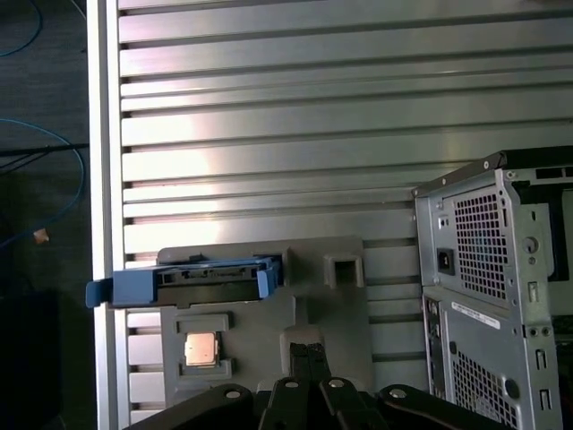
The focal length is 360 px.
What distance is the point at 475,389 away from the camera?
0.26 metres

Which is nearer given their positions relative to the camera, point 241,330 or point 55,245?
point 241,330

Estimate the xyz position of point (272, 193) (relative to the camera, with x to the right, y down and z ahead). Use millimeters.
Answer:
(-15, -28, 383)

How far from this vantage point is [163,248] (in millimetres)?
379

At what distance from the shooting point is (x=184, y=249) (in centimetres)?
37.7

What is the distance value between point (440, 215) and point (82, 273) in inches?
48.87

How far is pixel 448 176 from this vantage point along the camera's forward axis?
28.3 cm

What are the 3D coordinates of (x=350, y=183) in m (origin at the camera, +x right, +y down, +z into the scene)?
(0.068, -0.038, 0.380)

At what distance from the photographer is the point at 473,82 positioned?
38.0cm

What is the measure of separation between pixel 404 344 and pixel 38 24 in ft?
5.34

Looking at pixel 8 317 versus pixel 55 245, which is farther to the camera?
pixel 55 245

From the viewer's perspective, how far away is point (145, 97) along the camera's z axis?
395 millimetres

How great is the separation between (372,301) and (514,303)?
0.18m

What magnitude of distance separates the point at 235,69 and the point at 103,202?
0.21 metres

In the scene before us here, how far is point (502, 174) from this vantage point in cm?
20.9

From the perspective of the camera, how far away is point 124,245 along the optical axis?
0.39 metres

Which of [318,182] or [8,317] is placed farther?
[8,317]

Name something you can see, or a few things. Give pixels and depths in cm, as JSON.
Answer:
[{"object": "disk", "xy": [216, 280], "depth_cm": 22.5}]
